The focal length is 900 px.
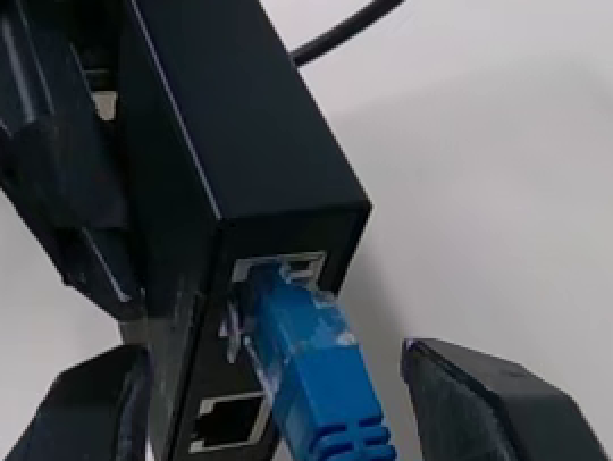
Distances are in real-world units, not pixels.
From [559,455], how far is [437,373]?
0.021m

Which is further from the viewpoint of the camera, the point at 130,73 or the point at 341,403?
the point at 130,73

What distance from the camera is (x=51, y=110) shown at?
13.1 centimetres

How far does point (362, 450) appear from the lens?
0.322ft

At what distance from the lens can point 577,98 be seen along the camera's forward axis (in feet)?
0.931

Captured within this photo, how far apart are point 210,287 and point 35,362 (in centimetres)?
14.3

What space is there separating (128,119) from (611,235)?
152 mm

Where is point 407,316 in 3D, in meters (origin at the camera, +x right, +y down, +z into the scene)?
(0.025, 0.022, 0.230)

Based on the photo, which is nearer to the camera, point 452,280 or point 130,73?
point 130,73

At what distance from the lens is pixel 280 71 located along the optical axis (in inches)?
4.94

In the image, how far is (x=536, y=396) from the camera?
8.0 cm

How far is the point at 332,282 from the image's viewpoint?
117mm

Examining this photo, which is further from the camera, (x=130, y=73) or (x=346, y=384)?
(x=130, y=73)

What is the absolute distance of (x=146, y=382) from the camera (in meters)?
0.087

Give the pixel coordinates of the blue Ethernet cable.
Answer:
[348,453]

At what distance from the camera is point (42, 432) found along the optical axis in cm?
7.3

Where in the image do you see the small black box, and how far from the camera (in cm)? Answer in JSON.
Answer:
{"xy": [237, 207], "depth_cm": 10.6}

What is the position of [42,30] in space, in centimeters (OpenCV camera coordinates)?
(-4.2, -3.2, 14.0)
